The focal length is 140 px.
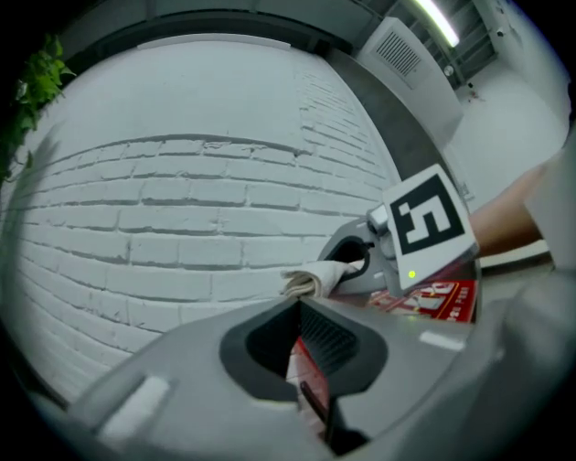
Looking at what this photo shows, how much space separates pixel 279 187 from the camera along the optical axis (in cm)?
31.7

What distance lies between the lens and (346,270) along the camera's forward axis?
0.574ft

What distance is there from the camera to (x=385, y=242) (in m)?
0.121

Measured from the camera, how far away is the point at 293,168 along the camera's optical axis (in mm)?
344

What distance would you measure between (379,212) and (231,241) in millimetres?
244

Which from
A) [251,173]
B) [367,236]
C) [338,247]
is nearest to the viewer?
[367,236]

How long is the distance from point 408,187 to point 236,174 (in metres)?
0.310

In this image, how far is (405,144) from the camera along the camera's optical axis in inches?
16.96

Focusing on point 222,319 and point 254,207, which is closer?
point 222,319

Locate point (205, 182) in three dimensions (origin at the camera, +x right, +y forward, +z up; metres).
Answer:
(-0.179, 0.264, 0.103)

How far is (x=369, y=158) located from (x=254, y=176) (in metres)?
0.493

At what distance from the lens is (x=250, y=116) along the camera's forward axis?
34.3 cm

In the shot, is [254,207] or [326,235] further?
[326,235]

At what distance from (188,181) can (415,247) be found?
1.224ft

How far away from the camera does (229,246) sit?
0.252m

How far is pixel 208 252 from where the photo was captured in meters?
0.237

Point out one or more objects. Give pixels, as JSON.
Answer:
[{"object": "box", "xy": [432, 300]}]

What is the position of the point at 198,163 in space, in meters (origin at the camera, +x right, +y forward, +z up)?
(-0.205, 0.267, 0.154)
